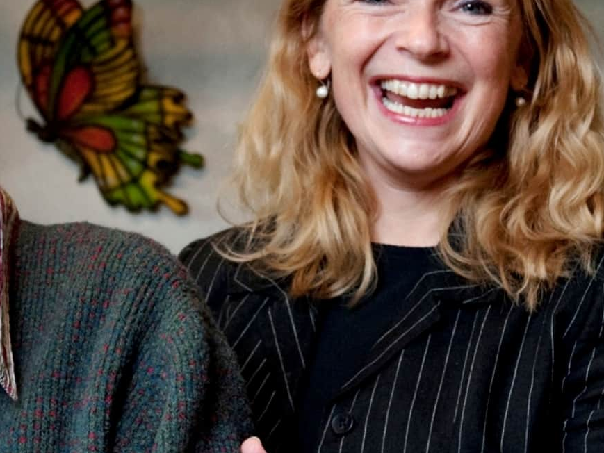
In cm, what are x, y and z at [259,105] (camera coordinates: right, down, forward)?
(-6, -18, 208)

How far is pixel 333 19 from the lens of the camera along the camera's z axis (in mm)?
1874

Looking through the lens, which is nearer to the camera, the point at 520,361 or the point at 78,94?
the point at 520,361

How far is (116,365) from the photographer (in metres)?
1.36

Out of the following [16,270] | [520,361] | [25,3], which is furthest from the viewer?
[25,3]

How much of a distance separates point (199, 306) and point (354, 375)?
39 cm

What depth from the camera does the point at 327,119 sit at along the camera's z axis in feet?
6.64

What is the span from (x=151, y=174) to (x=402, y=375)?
1.67 meters

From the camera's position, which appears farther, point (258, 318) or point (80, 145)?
point (80, 145)

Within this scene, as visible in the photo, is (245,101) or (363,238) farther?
(245,101)

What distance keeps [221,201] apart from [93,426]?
1.83m

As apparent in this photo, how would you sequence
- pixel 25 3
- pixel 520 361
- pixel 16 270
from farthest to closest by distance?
pixel 25 3, pixel 520 361, pixel 16 270

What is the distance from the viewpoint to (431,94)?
1785mm

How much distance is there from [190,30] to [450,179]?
158cm

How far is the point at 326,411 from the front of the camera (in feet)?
5.82

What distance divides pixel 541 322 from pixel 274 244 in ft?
1.35

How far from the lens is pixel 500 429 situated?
1705mm

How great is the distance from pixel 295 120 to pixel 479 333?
45 centimetres

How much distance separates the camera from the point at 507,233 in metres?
1.81

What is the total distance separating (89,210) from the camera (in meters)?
3.33

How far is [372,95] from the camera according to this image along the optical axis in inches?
72.0

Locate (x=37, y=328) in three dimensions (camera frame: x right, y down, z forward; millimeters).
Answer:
(-268, 104, 1416)

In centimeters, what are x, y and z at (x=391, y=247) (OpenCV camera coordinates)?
(12, 3, 190)
